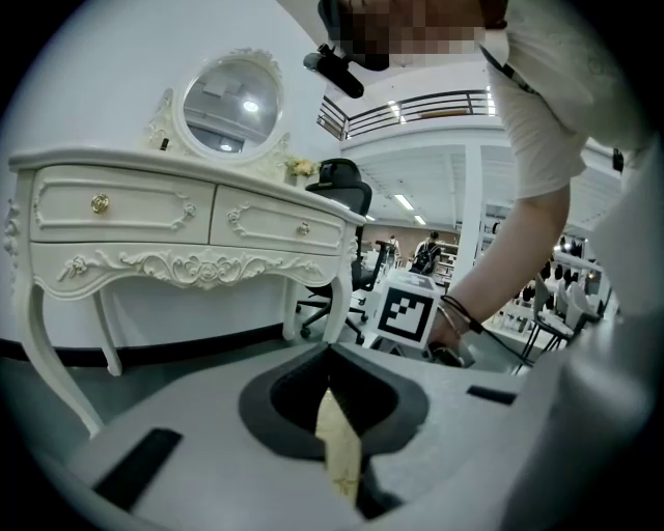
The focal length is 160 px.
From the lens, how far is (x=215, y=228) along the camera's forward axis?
0.26 metres

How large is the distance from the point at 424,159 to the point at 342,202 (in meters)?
2.83

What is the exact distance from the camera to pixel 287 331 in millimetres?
906

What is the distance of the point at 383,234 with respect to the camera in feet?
18.00

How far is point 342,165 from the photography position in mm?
831

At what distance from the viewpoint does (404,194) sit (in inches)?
164.17

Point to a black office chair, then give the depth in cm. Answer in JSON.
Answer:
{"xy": [341, 177], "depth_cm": 83.3}

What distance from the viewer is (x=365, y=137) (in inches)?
98.95

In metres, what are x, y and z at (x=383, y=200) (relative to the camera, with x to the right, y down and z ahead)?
(1.630, -2.019, 4.549)

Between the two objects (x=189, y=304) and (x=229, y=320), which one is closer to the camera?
(x=189, y=304)

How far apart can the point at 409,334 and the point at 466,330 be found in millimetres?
85

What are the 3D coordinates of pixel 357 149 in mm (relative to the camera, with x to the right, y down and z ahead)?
(530, -2348, 2729)

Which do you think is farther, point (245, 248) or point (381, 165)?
point (381, 165)

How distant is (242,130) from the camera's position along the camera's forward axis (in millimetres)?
524

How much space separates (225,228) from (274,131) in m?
0.67

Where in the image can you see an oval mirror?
(231, 100)

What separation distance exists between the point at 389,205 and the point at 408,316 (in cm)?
529.0

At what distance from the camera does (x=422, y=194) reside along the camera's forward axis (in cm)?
385.4

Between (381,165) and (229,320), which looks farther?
(381,165)
